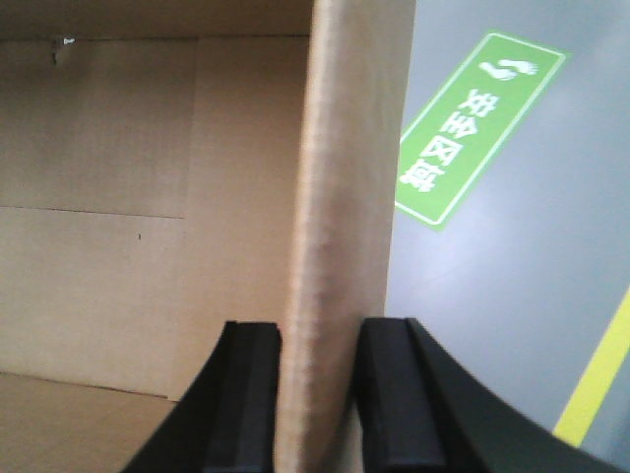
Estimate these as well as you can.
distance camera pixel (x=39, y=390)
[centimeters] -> about 33.9 cm
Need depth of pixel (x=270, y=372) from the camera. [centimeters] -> about 9.5 cm
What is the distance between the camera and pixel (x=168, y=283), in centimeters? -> about 34.6 cm
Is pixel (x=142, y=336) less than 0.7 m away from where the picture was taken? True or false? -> true
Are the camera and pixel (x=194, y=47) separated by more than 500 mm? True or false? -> false
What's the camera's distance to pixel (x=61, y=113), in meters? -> about 0.383 m
